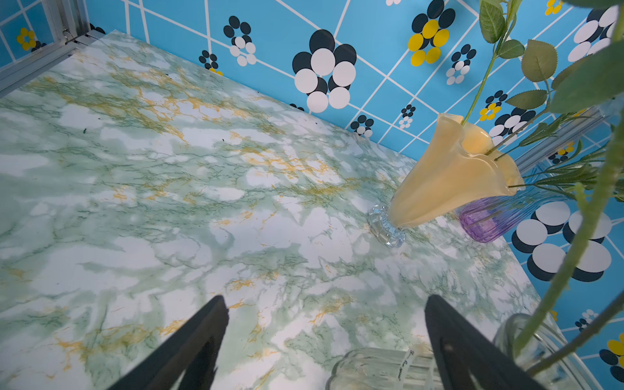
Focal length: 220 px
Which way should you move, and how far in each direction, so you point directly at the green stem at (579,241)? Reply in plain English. 13.9 centimeters right and 0.8 centimeters up should do it.
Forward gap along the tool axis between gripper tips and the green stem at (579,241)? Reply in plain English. 2.9 centimeters forward.
